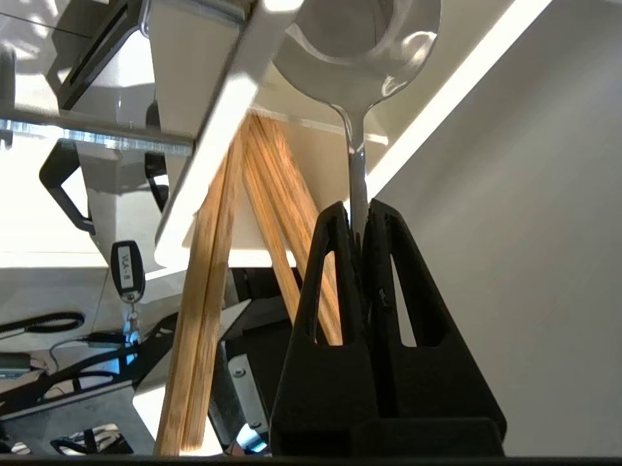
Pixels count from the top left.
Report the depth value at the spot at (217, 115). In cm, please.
Roughly 13.4cm.
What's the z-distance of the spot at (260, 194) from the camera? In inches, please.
Roughly 7.7in.
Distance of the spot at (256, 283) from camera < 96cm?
Yes.
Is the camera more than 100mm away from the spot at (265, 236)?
Yes.
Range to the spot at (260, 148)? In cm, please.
Roughly 19.9cm.
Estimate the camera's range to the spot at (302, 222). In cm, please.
Roughly 19.3cm.
